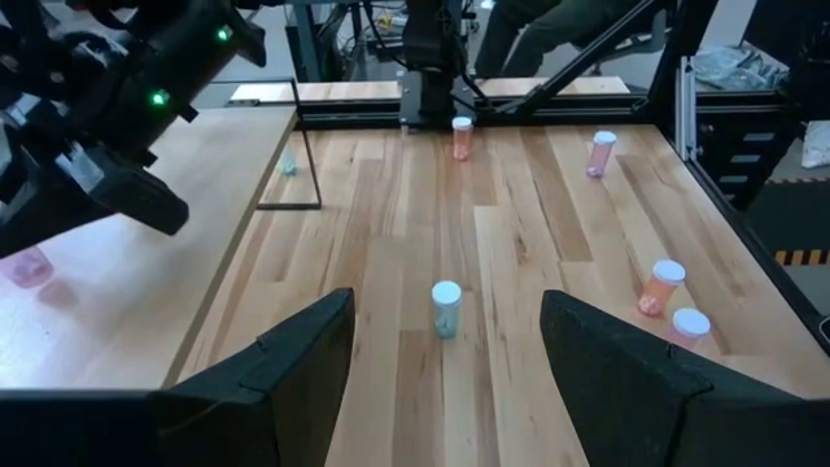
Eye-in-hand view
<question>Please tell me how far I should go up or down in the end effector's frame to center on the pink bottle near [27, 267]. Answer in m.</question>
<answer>0.061 metres down.</answer>
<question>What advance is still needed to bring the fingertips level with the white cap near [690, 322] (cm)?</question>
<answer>20.6 centimetres.</answer>
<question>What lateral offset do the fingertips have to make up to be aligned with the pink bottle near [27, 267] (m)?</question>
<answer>0.278 metres left.</answer>
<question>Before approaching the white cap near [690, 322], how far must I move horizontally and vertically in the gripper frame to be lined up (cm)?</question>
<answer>21.5 centimetres right, 12.9 centimetres down.</answer>
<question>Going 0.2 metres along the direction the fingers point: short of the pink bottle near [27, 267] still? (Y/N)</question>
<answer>N.</answer>
